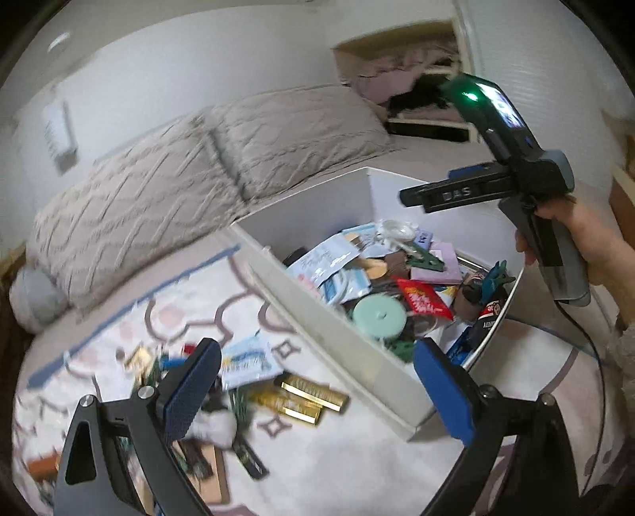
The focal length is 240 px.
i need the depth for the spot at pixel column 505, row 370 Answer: 18.2 cm
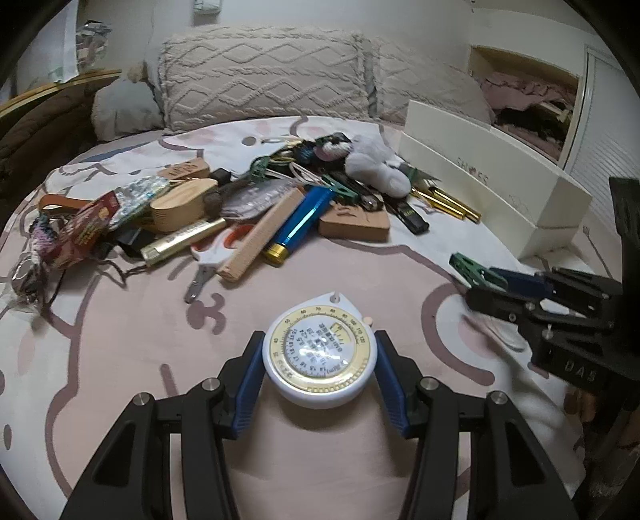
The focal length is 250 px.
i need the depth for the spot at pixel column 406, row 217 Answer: 22.9 cm
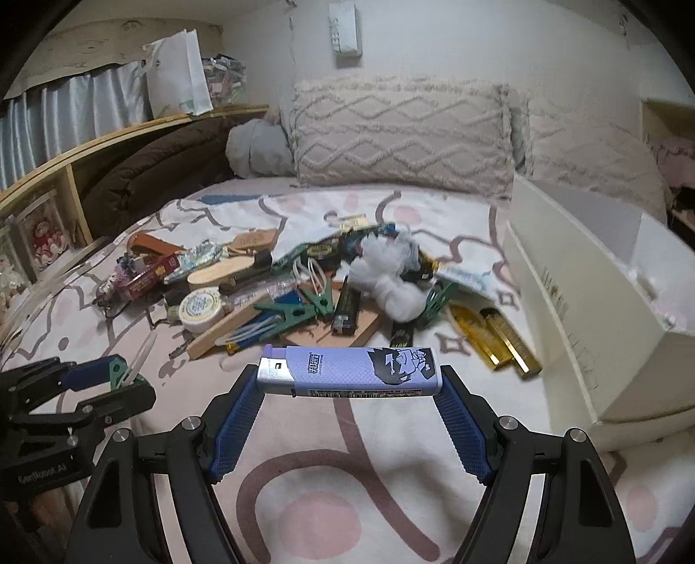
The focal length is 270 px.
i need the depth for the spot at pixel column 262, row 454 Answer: 14.0 cm
